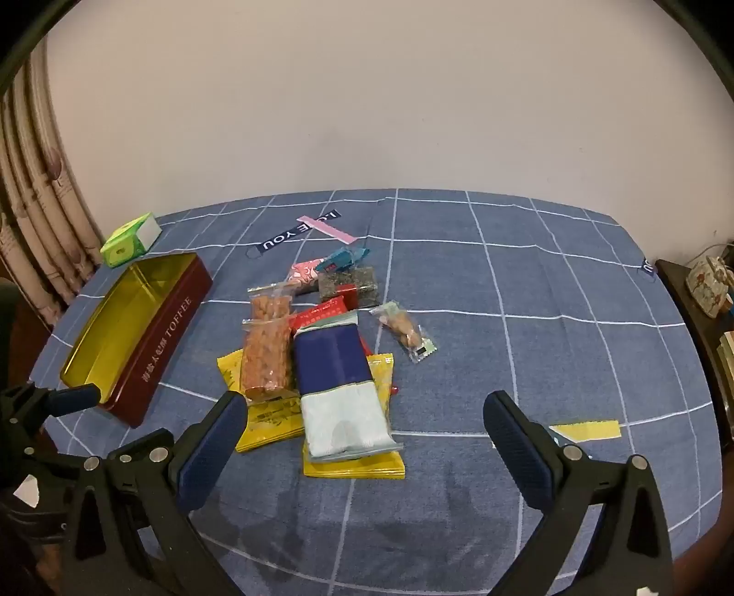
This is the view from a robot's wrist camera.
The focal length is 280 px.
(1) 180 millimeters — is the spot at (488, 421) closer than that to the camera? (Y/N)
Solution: Y
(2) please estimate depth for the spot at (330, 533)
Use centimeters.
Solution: 15.2 centimeters
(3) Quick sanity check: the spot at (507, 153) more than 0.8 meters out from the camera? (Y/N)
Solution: N
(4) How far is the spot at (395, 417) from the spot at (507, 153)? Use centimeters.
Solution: 45.9 centimeters
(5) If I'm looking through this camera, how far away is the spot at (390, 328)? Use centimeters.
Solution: 26.4 centimeters
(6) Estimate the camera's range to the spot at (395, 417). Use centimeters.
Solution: 21.2 centimeters
